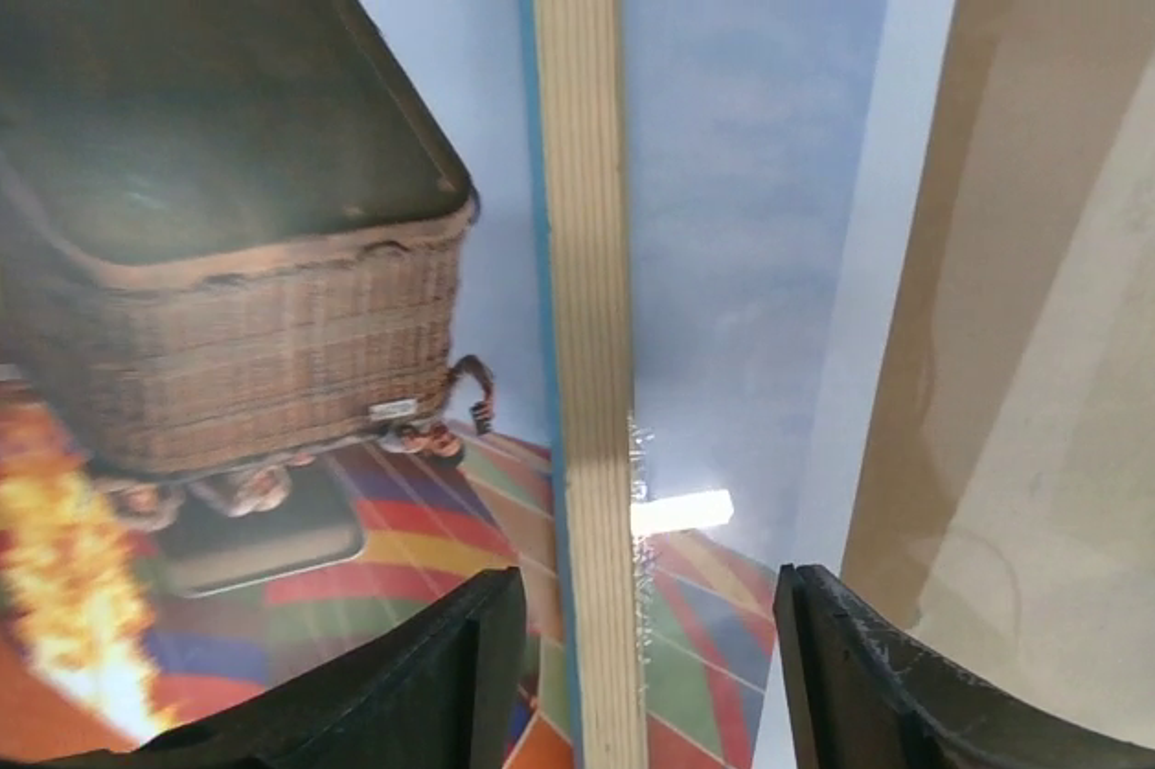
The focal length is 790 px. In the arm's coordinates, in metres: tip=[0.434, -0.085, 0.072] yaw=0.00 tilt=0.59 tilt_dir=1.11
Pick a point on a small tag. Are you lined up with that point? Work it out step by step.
Small tag: at (400, 409)
Going straight down, the gripper lands at: (616, 513)
Error right in the image ≈ -0.045 m
Error up in the image ≈ 0.024 m
Image right, in the arm's axes = (cos(yaw), sin(yaw)) = (cos(0.00), sin(0.00)) = (1.000, 0.000)
Image up, in the arm's axes = (-sin(yaw), cos(yaw)) = (0.000, 1.000)
Move = error right × image right + error up × image up = -0.045 × (1.000, 0.000) + 0.024 × (0.000, 1.000) = (-0.045, 0.024) m
Target = tip + move = (0.434, -0.085) + (-0.045, 0.024) = (0.389, -0.061) m
Distance to move = √((-0.045)² + 0.024²) = 0.051 m
Lined up (within 0.02 m)? 0.051 ≥ 0.02, so no
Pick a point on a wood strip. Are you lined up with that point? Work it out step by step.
Wood strip: at (594, 138)
Going straight down, the gripper lands at: (616, 513)
Error right in the image ≈ -0.004 m
Error up in the image ≈ 0.080 m
Image right, in the arm's axes = (cos(yaw), sin(yaw)) = (cos(0.00), sin(0.00)) = (1.000, 0.000)
Image up, in the arm's axes = (-sin(yaw), cos(yaw)) = (0.000, 1.000)
Move = error right × image right + error up × image up = -0.004 × (1.000, 0.000) + 0.080 × (0.000, 1.000) = (-0.004, 0.080) m
Target = tip + move = (0.434, -0.085) + (-0.004, 0.080) = (0.430, -0.005) m
Distance to move = √((-0.004)² + 0.080²) = 0.080 m
Lined up (within 0.02 m)? 0.080 ≥ 0.02, so no
